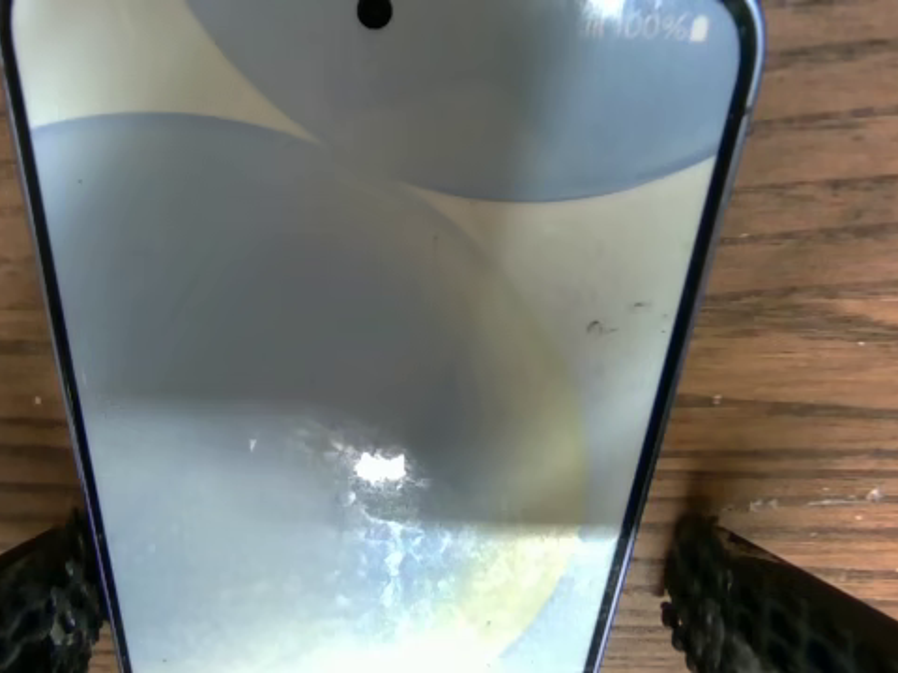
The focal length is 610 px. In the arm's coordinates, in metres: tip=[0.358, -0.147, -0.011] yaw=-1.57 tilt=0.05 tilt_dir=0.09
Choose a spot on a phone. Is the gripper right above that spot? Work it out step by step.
Phone: at (376, 197)
Going straight down, the gripper lands at: (390, 552)
Error right in the picture ≈ -0.002 m
Error up in the picture ≈ 0.056 m
Picture right, in the arm's axes = (cos(yaw), sin(yaw)) = (cos(-1.57), sin(-1.57)) = (0.001, -1.000)
Picture up, in the arm's axes = (-sin(yaw), cos(yaw)) = (1.000, 0.001)
Move = error right × picture right + error up × picture up = -0.002 × (0.001, -1.000) + 0.056 × (1.000, 0.001) = (0.056, 0.002) m
Goal = tip + move = (0.358, -0.147) + (0.056, 0.002) = (0.414, -0.145) m
Distance to move = √(0.056² + 0.002²) = 0.056 m
Lined up (within 0.02 m)? 0.056 ≥ 0.02, so no
